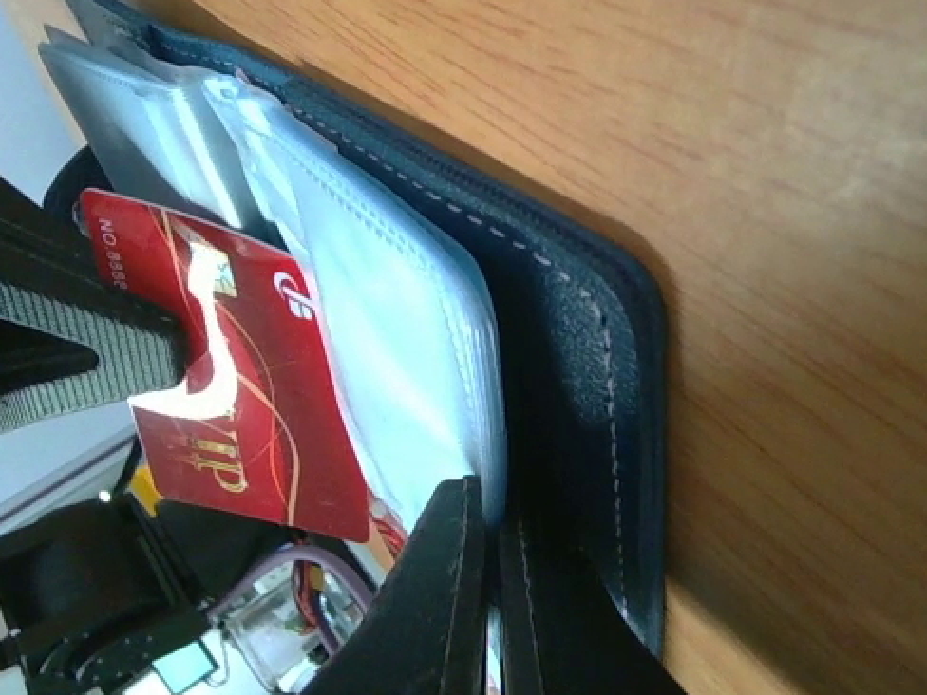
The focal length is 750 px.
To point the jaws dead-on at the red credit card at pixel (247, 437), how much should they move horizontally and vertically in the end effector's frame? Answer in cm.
It's 5.2 centimetres left and 3.3 centimetres down.
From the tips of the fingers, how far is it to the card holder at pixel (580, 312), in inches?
1.7 inches from the fingertips.
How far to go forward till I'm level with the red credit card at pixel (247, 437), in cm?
5.4 centimetres.
